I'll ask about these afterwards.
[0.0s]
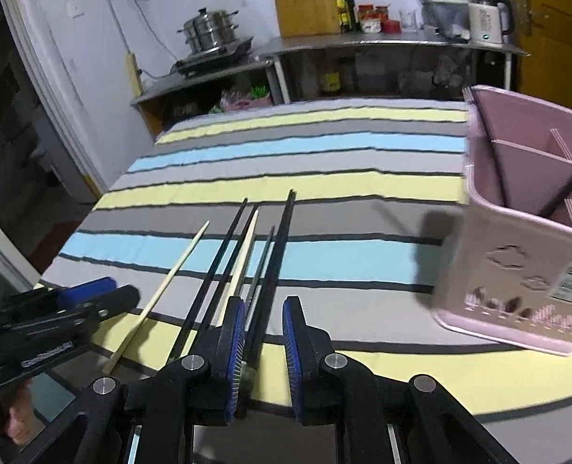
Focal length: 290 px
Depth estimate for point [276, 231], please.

Approximately 28.6 centimeters.

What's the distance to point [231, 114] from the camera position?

Approximately 56.9 centimeters.

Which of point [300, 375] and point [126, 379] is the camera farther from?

Point [126, 379].

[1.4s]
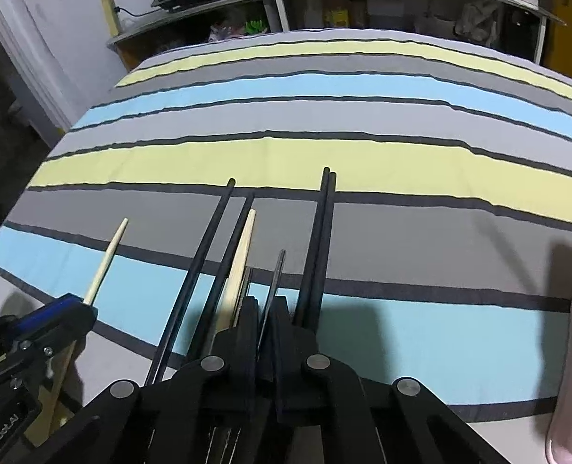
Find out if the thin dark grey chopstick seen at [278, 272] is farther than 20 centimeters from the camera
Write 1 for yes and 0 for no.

0

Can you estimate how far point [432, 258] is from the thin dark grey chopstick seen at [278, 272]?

Approximately 7.4 centimeters.

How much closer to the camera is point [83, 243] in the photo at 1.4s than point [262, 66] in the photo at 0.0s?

84.6 centimeters.

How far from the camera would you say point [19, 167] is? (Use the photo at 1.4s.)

Approximately 179.7 centimeters.

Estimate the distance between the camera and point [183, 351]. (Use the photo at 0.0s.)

Approximately 20.9 centimeters.

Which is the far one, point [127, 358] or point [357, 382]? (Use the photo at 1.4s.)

Point [127, 358].

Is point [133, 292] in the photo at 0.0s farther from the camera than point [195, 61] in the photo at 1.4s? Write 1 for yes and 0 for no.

0

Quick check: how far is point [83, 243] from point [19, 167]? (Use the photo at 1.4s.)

Approximately 290.6 centimeters.

